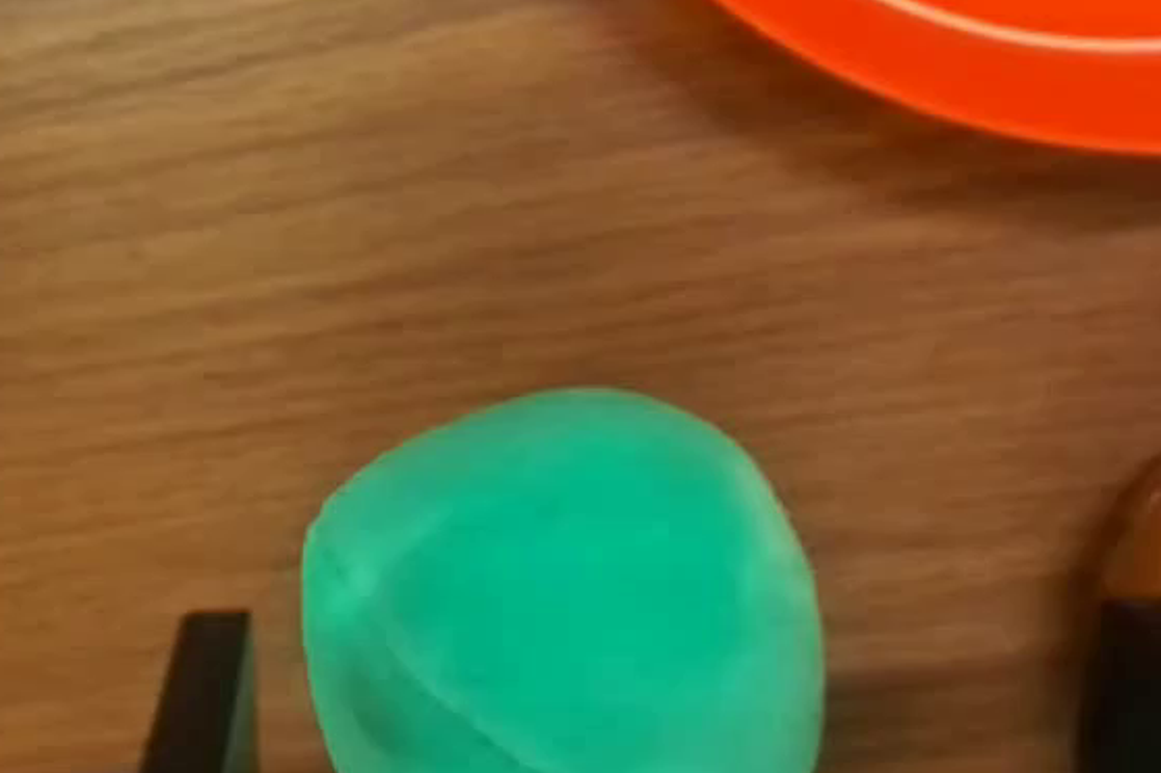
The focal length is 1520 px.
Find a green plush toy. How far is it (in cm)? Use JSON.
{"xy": [555, 566], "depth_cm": 17.0}
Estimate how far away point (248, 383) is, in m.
0.222
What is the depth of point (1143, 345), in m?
0.211
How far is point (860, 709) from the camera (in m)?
0.224
